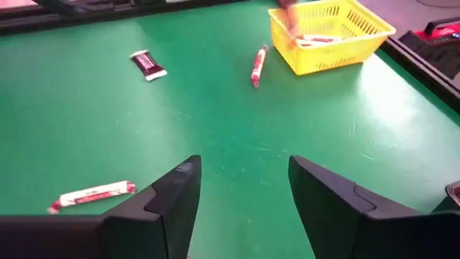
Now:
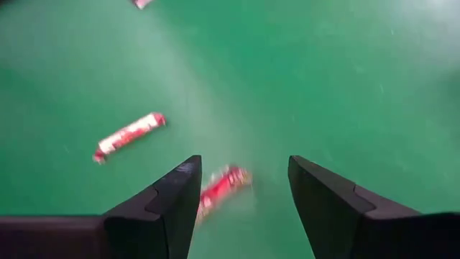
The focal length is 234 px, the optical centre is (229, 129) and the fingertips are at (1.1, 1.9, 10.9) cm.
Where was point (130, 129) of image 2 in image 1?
[97, 190]
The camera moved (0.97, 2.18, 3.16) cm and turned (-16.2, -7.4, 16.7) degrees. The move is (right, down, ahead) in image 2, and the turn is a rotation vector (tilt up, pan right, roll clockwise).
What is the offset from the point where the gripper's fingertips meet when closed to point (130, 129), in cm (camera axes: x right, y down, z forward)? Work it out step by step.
Match in image 1: (97, 190)
Lens distortion: small
With the camera's turn undone = (97, 190) rotated by (16.2, 7.4, -16.7) degrees = (151, 149)
Shift in x = 151 - 130 = 21 px
Pixels from centre = 151 - 229 = -78 px
Depth = (focal length × move right - pixels from centre × move ahead) / shift = (234 × 0.97 - (-78) × 3.16) / 21 = (226.98 - (-246.48)) / 21 = 473.46 / 21 = 22.5 cm
Right of the camera = (x - centre x) × depth / focal length = (130 - 229) × 22.5 / 234 = -9.5 cm
Down from the camera = (y - centre y) × depth / focal length = (129 - 129) × 22.5 / 234 = 0.0 cm
Offset = (right, down, depth) - fingertips = (-9.5, 0.0, 22.5) - (1.1, 1.9, 10.9) = (-10.6, -1.9, 11.6) cm
Is that point where the fingertips would close? no
